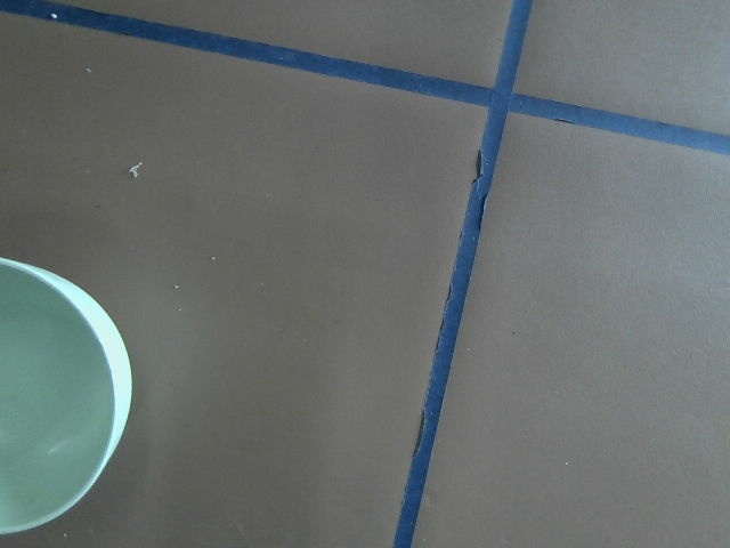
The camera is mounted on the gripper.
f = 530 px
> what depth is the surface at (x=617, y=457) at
0.297m
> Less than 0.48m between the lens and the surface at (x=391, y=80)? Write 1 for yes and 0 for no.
1
